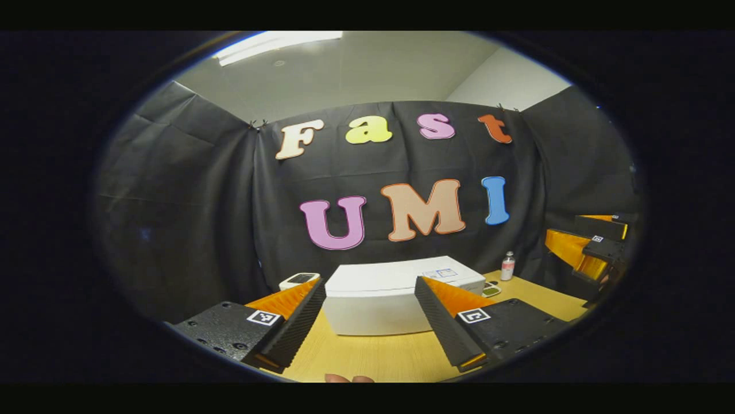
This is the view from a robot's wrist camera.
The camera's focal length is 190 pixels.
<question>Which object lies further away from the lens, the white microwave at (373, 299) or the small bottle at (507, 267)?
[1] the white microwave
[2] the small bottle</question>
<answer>2</answer>
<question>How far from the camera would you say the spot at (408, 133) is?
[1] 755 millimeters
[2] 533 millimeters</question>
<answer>1</answer>
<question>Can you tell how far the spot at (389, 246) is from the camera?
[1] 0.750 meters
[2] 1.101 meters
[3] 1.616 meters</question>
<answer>1</answer>
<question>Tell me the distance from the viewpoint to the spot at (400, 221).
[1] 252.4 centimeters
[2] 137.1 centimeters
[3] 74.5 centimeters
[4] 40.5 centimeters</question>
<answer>3</answer>
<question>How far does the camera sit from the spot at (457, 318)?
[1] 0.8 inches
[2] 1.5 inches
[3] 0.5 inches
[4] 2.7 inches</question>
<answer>4</answer>
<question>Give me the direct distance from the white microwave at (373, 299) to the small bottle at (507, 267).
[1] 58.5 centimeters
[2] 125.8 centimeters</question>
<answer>1</answer>
